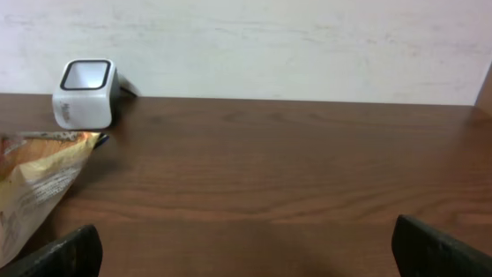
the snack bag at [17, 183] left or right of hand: left
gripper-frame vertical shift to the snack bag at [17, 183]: 0.073 m down
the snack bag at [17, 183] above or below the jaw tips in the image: above
